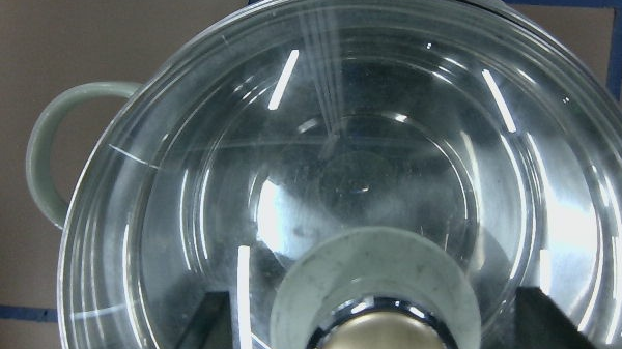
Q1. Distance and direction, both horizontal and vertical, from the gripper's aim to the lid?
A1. left by 0.019 metres, up by 0.021 metres

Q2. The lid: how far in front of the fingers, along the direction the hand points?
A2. 0.132 metres

